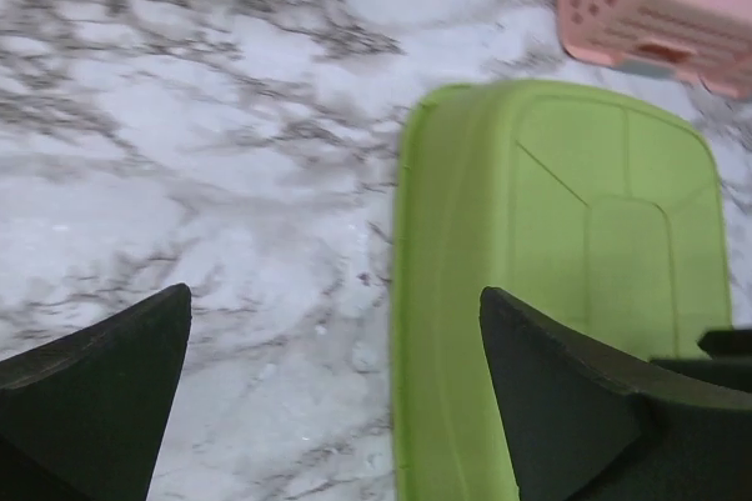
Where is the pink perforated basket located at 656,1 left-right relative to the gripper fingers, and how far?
0.240 m to the right
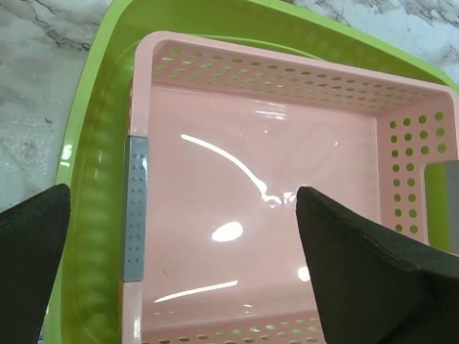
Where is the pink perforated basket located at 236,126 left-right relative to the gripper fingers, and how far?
0.040 m to the right
